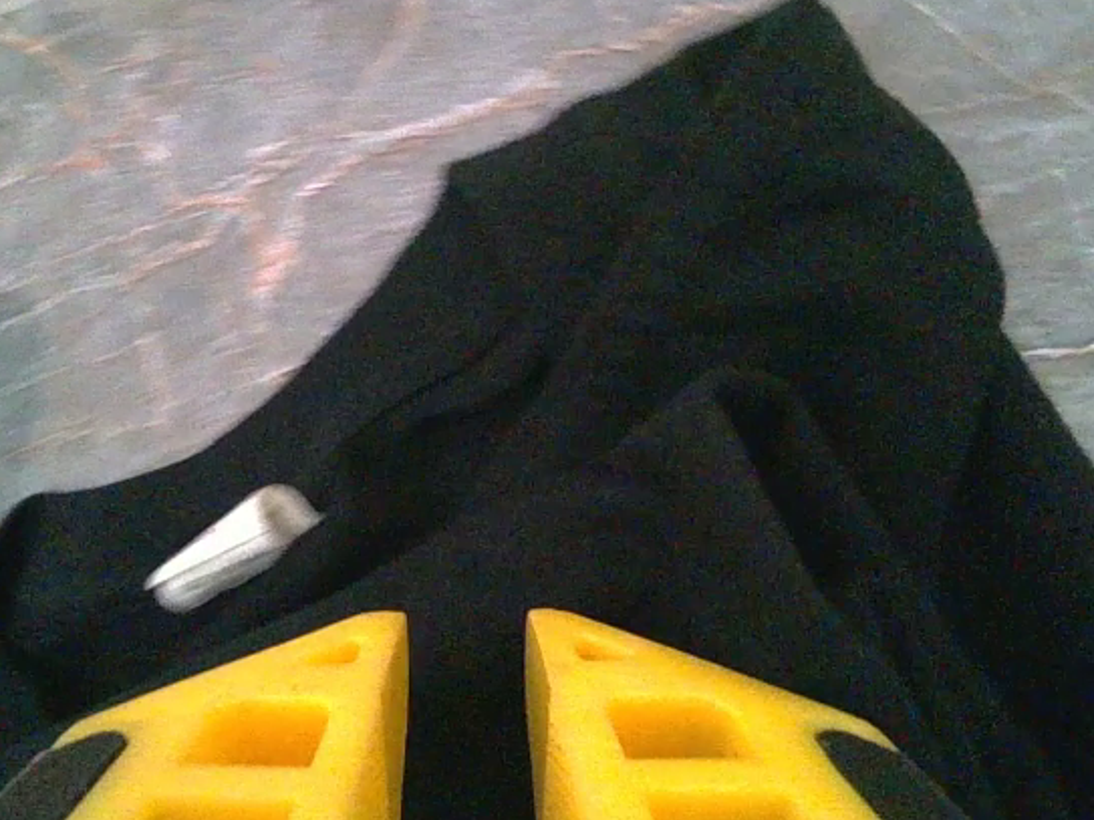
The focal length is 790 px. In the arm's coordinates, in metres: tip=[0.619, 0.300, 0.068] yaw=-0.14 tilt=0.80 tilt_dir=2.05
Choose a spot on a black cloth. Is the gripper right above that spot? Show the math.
Black cloth: at (684, 385)
Going straight down, the gripper lands at: (529, 625)
Error right in the image ≈ 0.020 m
Error up in the image ≈ 0.033 m
Image right, in the arm's axes = (cos(yaw), sin(yaw)) = (cos(-0.14), sin(-0.14)) = (0.990, -0.140)
Image up, in the arm's axes = (-sin(yaw), cos(yaw)) = (0.140, 0.990)
Move = error right × image right + error up × image up = 0.020 × (0.990, -0.140) + 0.033 × (0.140, 0.990) = (0.024, 0.030) m
New position = tip + move = (0.619, 0.300) + (0.024, 0.030) = (0.643, 0.330) m
Distance to move = √(0.024² + 0.030²) = 0.038 m
Lined up (within 0.02 m)? 0.038 ≥ 0.02, so no
